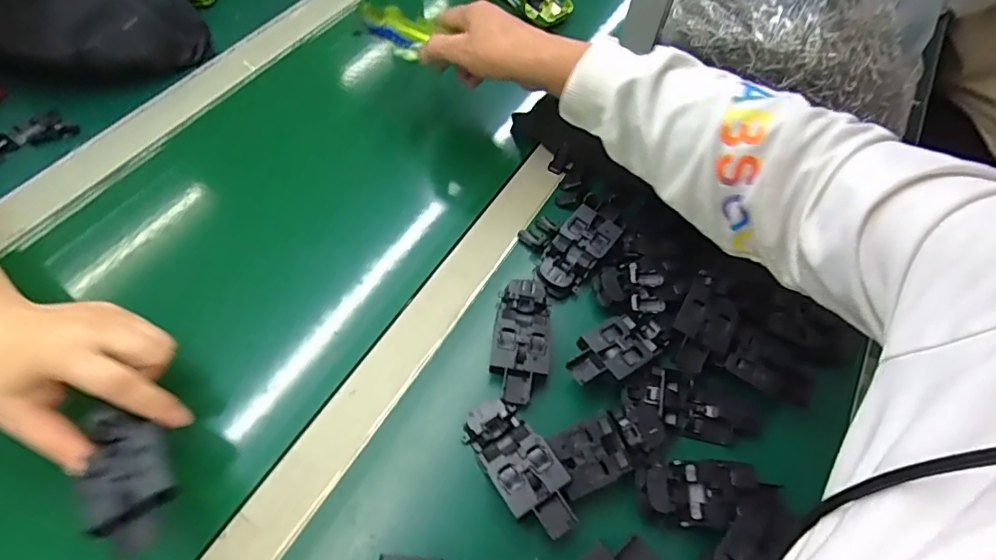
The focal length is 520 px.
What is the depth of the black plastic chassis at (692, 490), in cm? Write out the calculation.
Edges: (639, 477), (760, 485)
True size ≈ 8.2 cm
Size in the image = √((760 − 639)² + (485 − 477)²) = 121 px
Depth = focal length × true size ÷ size in the image = 520 × 8.2 ÷ 121 = 35.2 cm
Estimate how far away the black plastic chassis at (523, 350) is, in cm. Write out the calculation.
Edges: (520, 279), (519, 406)
True size ≈ 9.8 cm
Size in the image = √((520 − 519)² + (406 − 279)²) = 127 px
Depth = focal length × true size ÷ size in the image = 520 × 9.8 ÷ 127 = 40.1 cm
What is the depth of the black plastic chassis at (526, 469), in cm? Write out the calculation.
Edges: (479, 405), (569, 531)
True size ≈ 10.5 cm
Size in the image = √((569 − 479)² + (531 − 405)²) = 155 px
Depth = focal length × true size ÷ size in the image = 520 × 10.5 ÷ 155 = 35.2 cm
